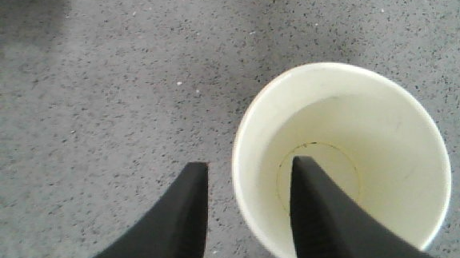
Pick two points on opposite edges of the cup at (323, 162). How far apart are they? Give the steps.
Real size ≈ 8.7 cm
Edges: (233, 177), (444, 144)
Apparent size = sqrt((444 - 233)^2 + (177 - 144)^2) = 214 px
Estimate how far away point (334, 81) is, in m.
0.184
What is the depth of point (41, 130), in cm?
31.9
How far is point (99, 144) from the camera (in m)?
0.313
